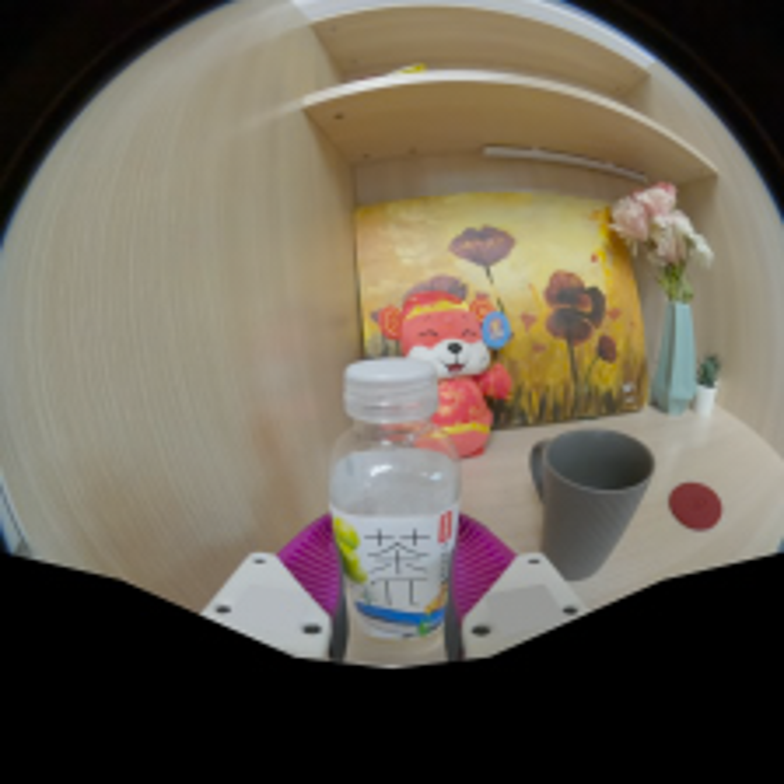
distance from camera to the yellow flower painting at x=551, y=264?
About 17 inches.

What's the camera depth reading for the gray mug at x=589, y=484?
Estimated at 8 inches.

